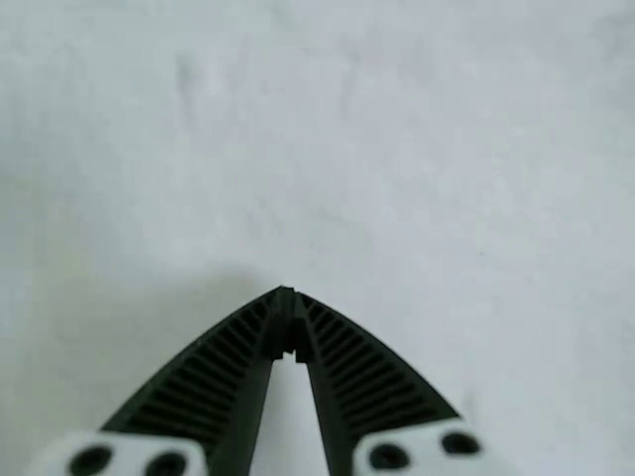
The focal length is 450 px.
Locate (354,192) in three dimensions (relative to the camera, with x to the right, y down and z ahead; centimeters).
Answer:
(1.5, -1.8, 18.3)

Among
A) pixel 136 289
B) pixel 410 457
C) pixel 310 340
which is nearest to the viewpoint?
pixel 410 457

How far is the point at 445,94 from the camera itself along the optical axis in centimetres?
19.3

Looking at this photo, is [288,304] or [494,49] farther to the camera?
[494,49]

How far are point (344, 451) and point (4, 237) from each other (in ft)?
0.476

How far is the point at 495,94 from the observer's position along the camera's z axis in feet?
0.644

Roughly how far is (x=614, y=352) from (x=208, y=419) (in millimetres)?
175

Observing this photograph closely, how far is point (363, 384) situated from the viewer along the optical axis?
0.096 meters

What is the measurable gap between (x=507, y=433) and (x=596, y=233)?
0.092 metres

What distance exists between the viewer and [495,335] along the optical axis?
0.181 meters

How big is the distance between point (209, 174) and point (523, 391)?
151 mm

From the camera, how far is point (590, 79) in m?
0.204

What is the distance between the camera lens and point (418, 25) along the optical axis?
0.195 meters

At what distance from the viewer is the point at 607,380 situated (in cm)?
18.4

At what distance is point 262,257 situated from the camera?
17.2 centimetres

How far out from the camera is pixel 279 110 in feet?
0.594

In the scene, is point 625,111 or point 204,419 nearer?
point 204,419

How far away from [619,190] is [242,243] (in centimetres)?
16.4

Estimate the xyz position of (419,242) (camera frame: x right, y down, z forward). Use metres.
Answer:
(0.041, 0.002, 0.183)

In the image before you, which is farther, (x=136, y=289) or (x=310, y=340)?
(x=136, y=289)

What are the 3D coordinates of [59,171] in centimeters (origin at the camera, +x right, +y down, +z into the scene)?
(-10.0, -2.6, 17.4)

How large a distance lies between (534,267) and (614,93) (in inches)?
3.62

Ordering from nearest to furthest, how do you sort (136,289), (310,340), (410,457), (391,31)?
1. (410,457)
2. (310,340)
3. (136,289)
4. (391,31)
